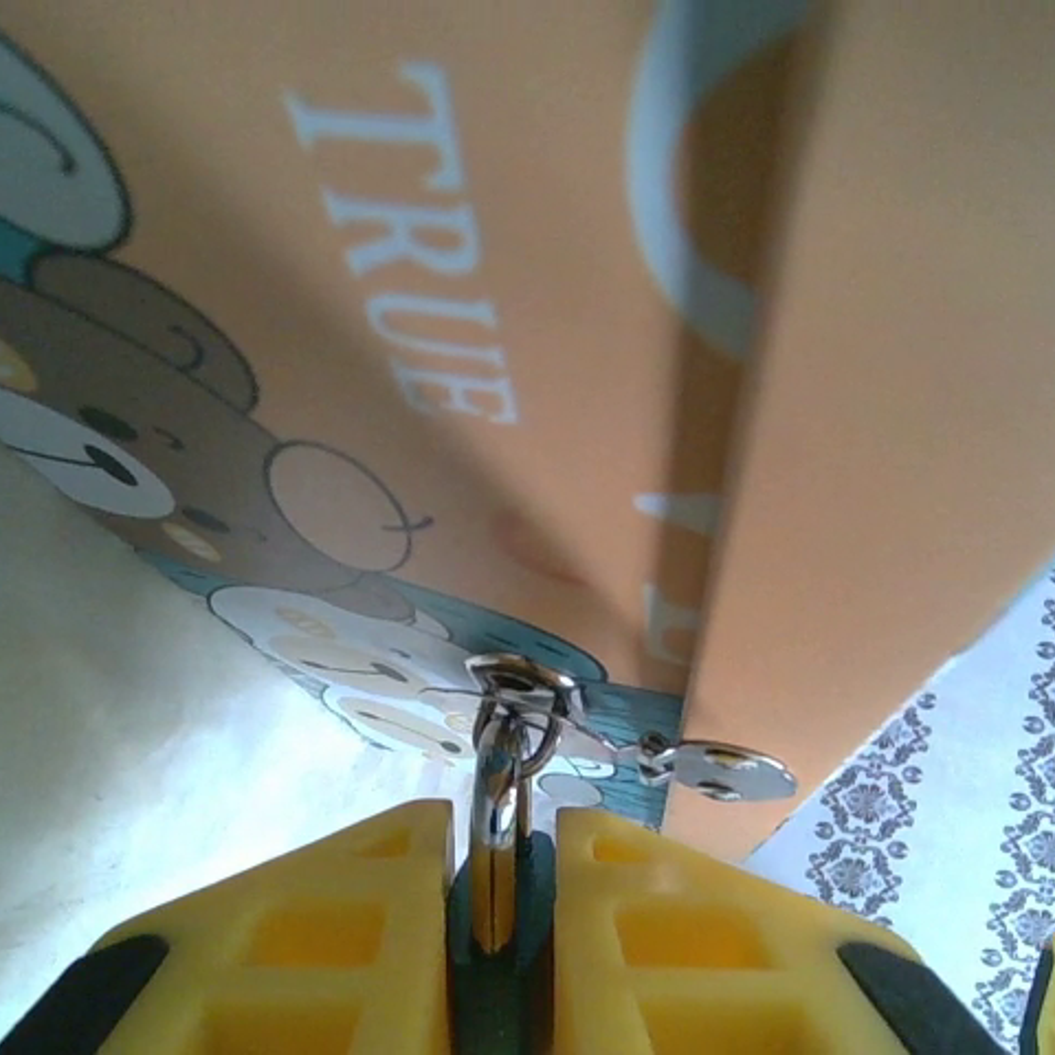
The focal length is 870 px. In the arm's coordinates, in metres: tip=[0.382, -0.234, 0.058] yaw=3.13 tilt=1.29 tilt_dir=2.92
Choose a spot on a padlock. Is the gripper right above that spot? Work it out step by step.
Padlock: pixel (502, 820)
Spot straight below the gripper: (160, 757)
Gap right in the image ≈ -0.006 m, after correcting for the viewing angle (in raw pixels, the point is right of the landing spot)
Gap up in the image ≈ 0.014 m, after correcting for the viewing angle (in raw pixels, the point is below the landing spot)
Image right, in the arm's axes = (cos(yaw), sin(yaw)) = (cos(3.13), sin(3.13)) = (-1.000, 0.012)
Image up, in the arm's axes = (-sin(yaw), cos(yaw)) = (-0.012, -1.000)
Move = gap right × image right + gap up × image up = -0.006 × (-1.000, 0.012) + 0.014 × (-0.012, -1.000) = (0.006, -0.014) m
Goal = tip + move = (0.382, -0.234) + (0.006, -0.014) = (0.388, -0.248) m
Length of the move = √(0.006² + (-0.014)²) = 0.015 m
Lined up (within 0.02 m)? 0.015 < 0.02, so yes
